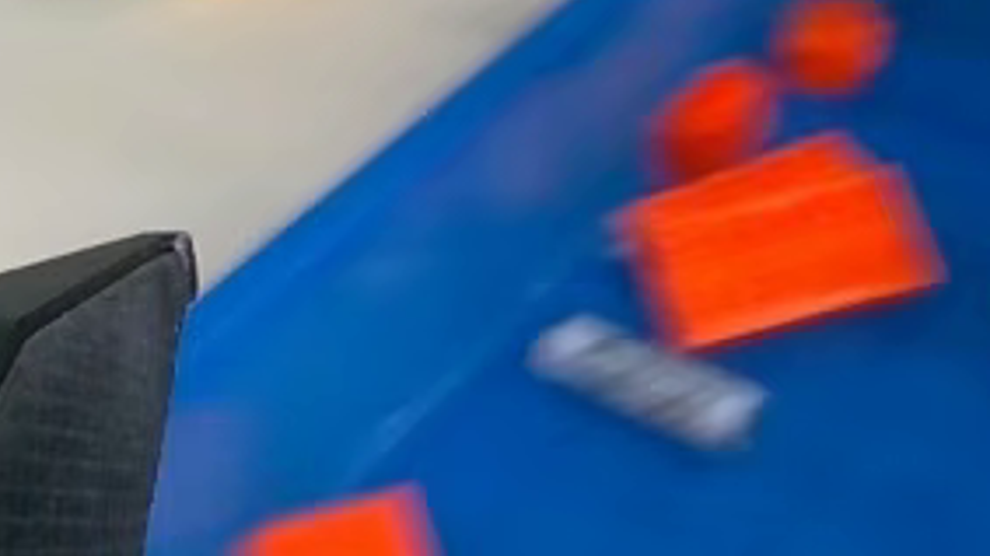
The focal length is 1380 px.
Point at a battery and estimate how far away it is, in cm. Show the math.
Location: (673, 396)
Edge pixels: (544, 336), (749, 426)
Size in the image = √((749 - 544)² + (426 - 336)²) = 224 px
True size ≈ 4.8 cm
Distance = focal length · true size / size in the image = 1380 · 4.8 / 224 = 29.6 cm
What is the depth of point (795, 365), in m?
0.298
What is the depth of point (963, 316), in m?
0.306
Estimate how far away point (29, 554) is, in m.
0.071
